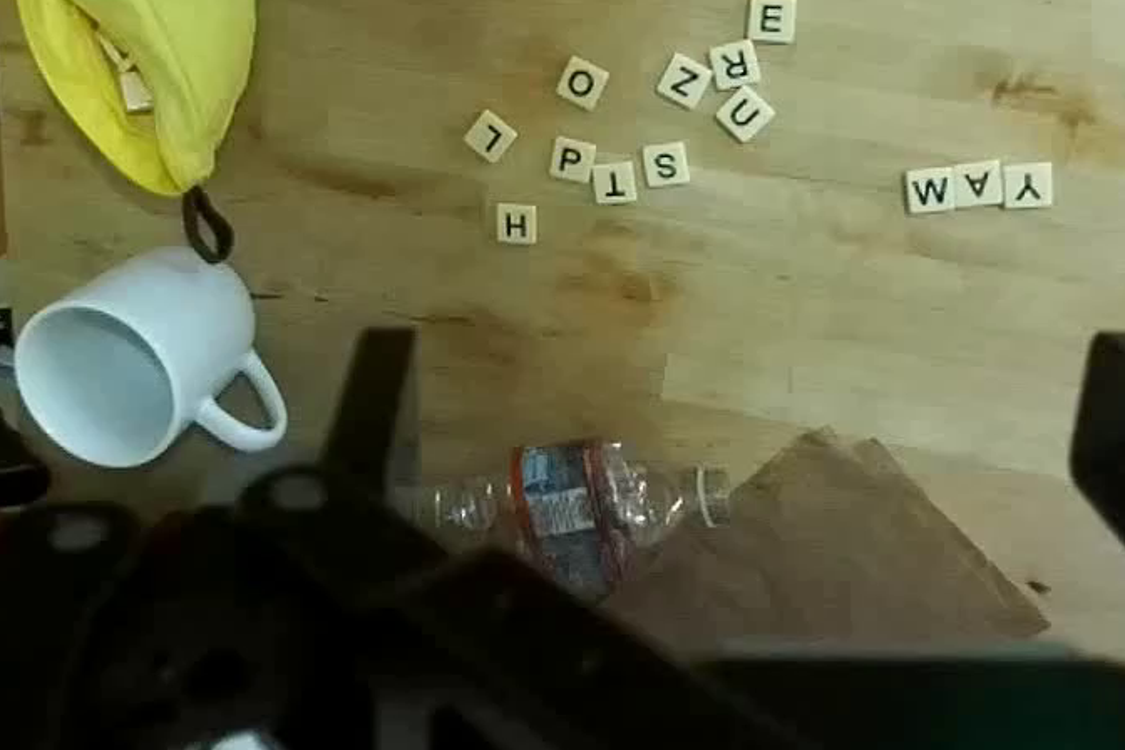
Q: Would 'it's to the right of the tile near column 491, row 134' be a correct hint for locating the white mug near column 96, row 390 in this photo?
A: no
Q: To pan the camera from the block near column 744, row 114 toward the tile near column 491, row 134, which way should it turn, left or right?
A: left
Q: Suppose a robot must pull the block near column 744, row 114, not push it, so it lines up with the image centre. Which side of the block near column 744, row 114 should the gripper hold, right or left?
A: left
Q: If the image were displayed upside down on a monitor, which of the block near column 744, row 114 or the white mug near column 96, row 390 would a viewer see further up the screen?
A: the white mug
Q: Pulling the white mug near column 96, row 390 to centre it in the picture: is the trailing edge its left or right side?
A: left
